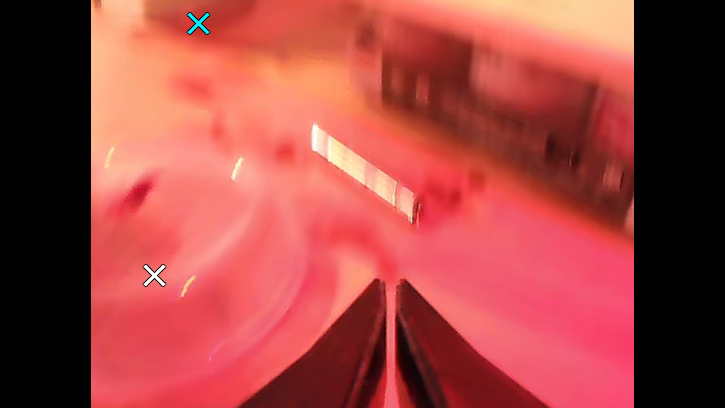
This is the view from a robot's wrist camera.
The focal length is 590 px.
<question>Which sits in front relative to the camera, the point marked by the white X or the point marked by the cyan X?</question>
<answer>The point marked by the white X.</answer>
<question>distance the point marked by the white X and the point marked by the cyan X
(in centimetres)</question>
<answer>37cm.</answer>
